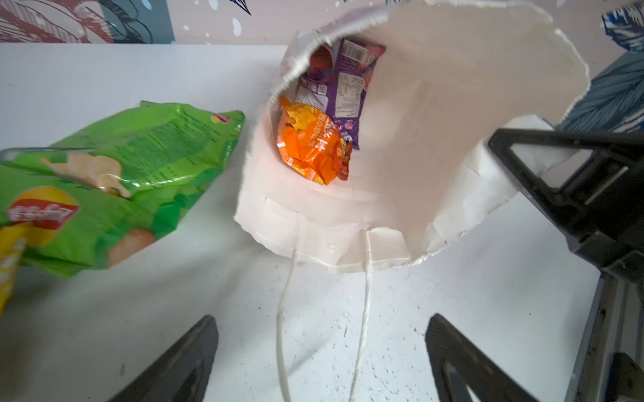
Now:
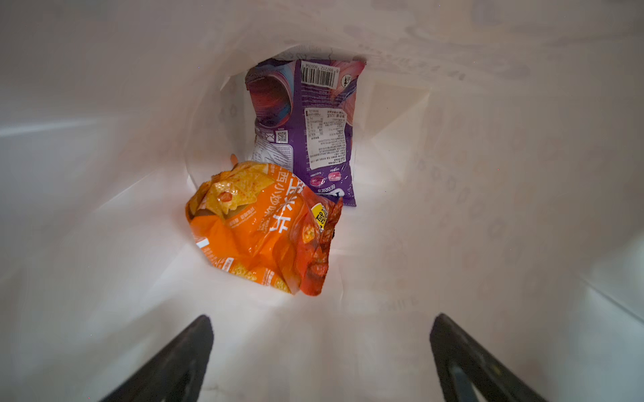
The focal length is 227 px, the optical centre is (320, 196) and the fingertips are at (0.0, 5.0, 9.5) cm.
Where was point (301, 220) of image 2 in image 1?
[336, 143]
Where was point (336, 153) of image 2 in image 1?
[352, 109]
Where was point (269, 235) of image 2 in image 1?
[314, 150]
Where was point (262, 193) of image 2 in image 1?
[310, 125]
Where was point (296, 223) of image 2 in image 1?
[332, 145]
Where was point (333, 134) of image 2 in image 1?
[353, 95]
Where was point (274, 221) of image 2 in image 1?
[318, 142]
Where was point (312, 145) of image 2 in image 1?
[339, 100]
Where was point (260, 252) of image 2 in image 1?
[307, 159]
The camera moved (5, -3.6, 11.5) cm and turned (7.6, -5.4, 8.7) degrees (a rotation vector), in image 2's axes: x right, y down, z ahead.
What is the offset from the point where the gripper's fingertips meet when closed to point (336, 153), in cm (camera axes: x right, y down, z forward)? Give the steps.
Match in image 1: (352, 109)
Lens distortion: small, but non-square pixels can throw off triangulation
Estimated depth ≈ 26.1 cm
Right of the camera ≈ 1.8 cm
Down from the camera ≈ -4.7 cm
From the fingertips = (right, down, depth) - fingertips = (1.8, -4.7, 26.1) - (0.0, 5.0, 9.5) = (1.8, -9.7, 16.6) cm
Would closing now pinch that exact spot? no
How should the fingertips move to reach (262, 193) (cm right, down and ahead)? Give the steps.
Match in image 1: (310, 125)
Lens distortion: small
Without the rotation = (310, 125) rotated by (-7.6, 5.4, -8.7) degrees = (323, 158)
Parallax in x = 323 - 262 = 61 px
Pixels from centre = 323 - 320 = 3 px
Depth = (focal length · move right - pixels from centre · move ahead) / parallax = (227 · 5 - 3 · 11.5) / 61 = (1135 - 34.5) / 61 = 1100.5 / 61 = 18.0 cm
Right of the camera = (x - centre x) · depth / focal length = (262 - 320) · 18.0 / 227 = -4.6 cm
Down from the camera = (y - centre y) · depth / focal length = (193 - 196) · 18.0 / 227 = -0.2 cm
From the fingertips = (right, down, depth) - fingertips = (-4.6, -0.2, 18.0) - (0.0, 5.0, 9.5) = (-4.6, -5.2, 8.5) cm
Would closing now pinch that exact spot? no
